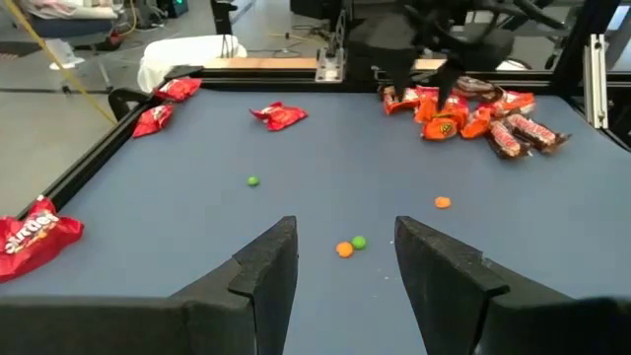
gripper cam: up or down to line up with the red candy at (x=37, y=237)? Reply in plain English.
To be aimed dead at the red candy at (x=37, y=237), I should move in my camera view down.

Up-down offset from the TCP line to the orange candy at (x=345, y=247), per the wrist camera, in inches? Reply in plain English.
In the tool frame, the up-or-down offset from the tool line to the orange candy at (x=345, y=247) is 4.6 inches down.

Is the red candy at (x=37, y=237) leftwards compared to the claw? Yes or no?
yes

